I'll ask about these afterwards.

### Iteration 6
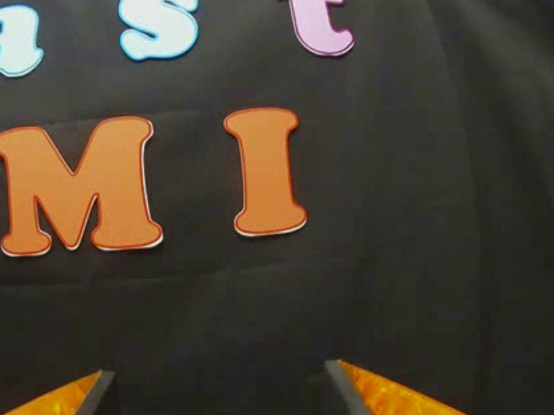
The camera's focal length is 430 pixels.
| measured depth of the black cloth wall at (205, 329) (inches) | 36.3 |
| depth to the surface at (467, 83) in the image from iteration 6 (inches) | 43.7 |

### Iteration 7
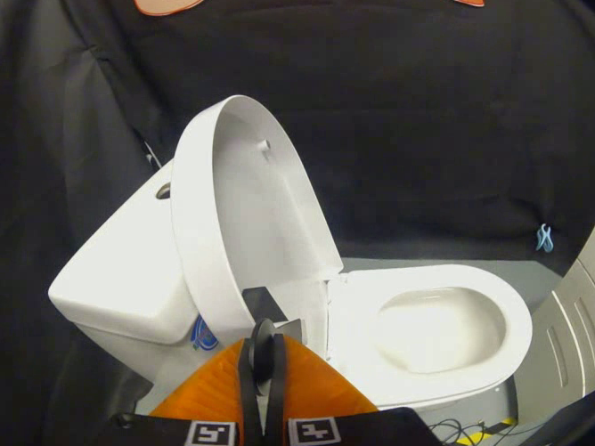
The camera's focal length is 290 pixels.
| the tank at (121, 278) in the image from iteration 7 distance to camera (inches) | 6.8 |
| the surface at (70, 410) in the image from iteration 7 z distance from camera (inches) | 21.1 |
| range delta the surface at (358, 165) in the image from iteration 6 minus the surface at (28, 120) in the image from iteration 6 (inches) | 6.9 |
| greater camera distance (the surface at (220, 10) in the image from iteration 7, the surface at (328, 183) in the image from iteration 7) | surface at (328, 183) in the image from iteration 7 |
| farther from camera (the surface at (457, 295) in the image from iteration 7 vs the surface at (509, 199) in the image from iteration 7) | surface at (509, 199) in the image from iteration 7 |
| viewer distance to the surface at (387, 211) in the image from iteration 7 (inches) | 42.5 |
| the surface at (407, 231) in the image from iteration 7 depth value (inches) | 44.6 |
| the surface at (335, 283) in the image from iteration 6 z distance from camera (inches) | 39.0 |
